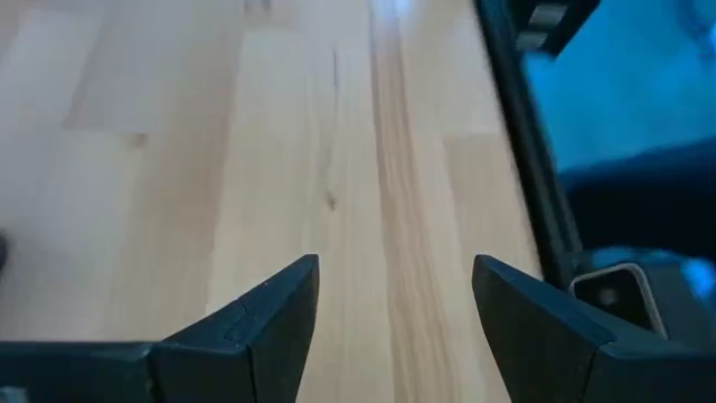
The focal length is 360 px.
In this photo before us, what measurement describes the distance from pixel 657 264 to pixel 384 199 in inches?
5.52

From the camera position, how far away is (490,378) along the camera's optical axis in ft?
0.623

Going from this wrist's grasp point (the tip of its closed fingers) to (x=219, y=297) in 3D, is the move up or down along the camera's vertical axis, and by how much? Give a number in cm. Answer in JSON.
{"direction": "down", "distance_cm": 2.9}

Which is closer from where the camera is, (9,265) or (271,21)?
(9,265)

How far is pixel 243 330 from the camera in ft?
0.203

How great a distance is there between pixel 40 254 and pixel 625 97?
1.941 meters

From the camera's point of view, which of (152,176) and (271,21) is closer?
(152,176)

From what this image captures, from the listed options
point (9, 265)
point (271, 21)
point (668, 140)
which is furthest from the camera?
point (668, 140)

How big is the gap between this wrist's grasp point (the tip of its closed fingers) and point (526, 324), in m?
0.042

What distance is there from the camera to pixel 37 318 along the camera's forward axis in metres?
0.172

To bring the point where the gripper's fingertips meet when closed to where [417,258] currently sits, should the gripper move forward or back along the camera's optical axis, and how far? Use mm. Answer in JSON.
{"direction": "forward", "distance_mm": 102}

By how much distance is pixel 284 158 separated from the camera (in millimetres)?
226

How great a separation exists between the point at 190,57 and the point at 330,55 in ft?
0.319

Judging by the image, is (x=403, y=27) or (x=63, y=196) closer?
(x=63, y=196)

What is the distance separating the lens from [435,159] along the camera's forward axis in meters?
0.242

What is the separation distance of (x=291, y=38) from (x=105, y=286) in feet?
0.661

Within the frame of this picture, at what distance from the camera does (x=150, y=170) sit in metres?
0.210

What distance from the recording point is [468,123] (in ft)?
0.851

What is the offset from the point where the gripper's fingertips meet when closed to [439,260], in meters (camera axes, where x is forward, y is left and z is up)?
(0.104, -0.036, -0.013)

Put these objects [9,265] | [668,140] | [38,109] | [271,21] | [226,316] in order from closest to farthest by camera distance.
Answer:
[226,316], [9,265], [38,109], [271,21], [668,140]

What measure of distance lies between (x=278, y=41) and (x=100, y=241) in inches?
6.91

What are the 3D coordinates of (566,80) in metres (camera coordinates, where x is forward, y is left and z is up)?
(1.531, -0.875, 0.533)

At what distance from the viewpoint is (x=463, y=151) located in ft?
0.816

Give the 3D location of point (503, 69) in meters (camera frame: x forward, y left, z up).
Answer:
(0.283, -0.112, 0.106)

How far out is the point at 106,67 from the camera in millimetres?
235

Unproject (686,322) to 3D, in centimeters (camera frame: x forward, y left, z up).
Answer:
(15.7, -14.2, -5.2)

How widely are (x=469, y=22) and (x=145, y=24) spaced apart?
0.252m
